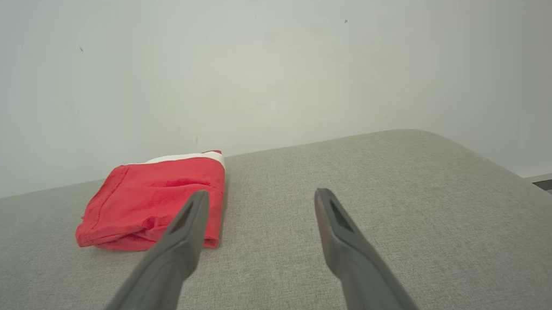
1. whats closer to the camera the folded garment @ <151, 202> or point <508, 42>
folded garment @ <151, 202>
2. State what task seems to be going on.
The gripper seems to be handling or folding cloth.
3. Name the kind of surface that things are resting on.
A grey fabric-like surface
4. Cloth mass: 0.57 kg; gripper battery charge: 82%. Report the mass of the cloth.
The cloth has a mass of 0.57 kg.
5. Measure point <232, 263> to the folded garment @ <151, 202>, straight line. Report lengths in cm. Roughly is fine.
12
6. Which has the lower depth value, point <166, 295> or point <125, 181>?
point <166, 295>
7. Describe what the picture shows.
A folded red cloth with a white edge lies on a grey fabric-like surface in front of a pale wall, with two dark gripper fingers in the foreground.
